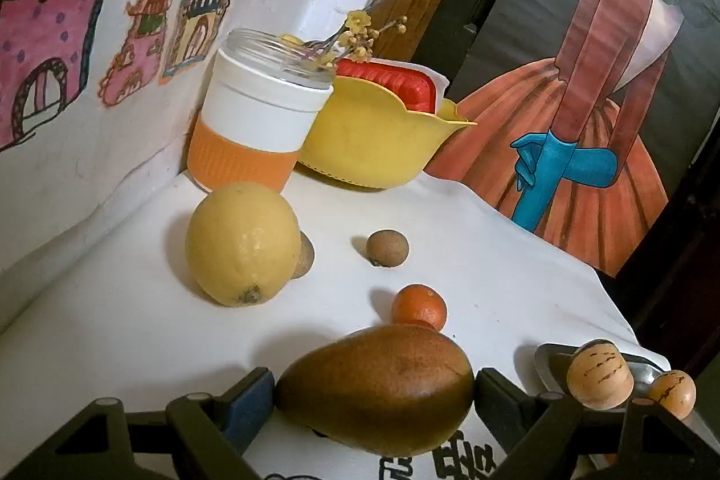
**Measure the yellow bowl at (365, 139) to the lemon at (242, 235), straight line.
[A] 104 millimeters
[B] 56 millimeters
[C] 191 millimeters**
[C] 191 millimeters

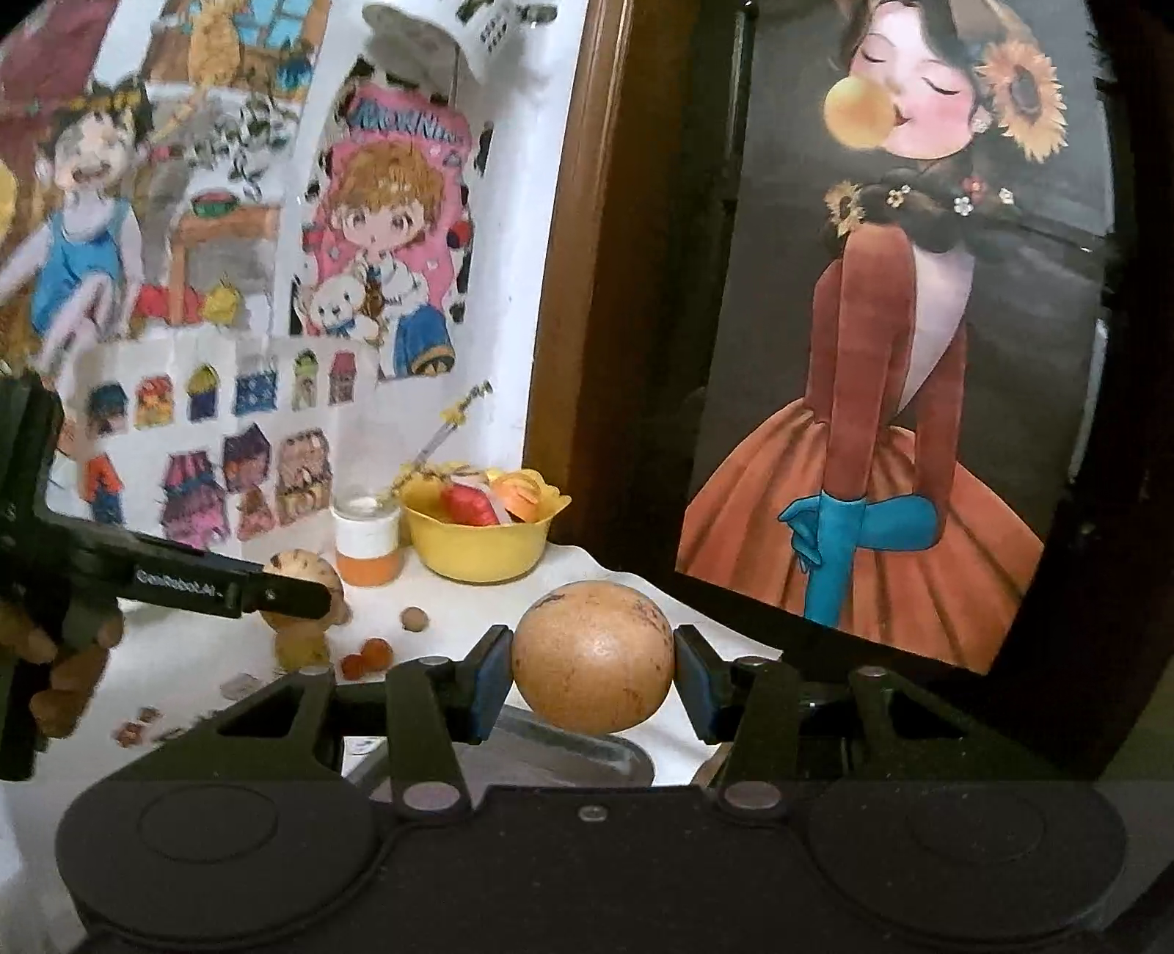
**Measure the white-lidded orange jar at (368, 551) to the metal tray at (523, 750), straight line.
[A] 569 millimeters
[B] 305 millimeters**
[B] 305 millimeters

